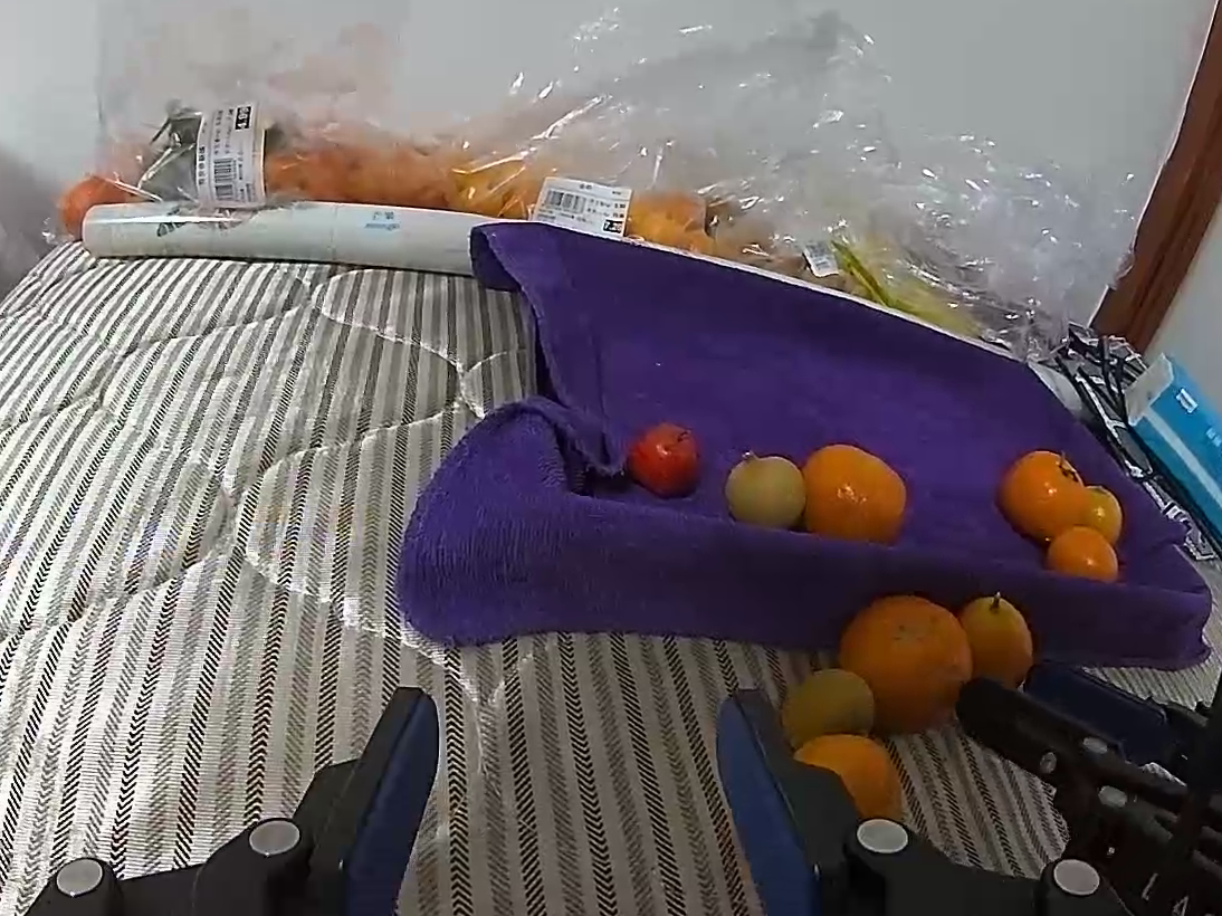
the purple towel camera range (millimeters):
171
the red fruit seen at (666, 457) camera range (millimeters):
227
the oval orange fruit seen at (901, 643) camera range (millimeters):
173
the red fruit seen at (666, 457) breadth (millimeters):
25
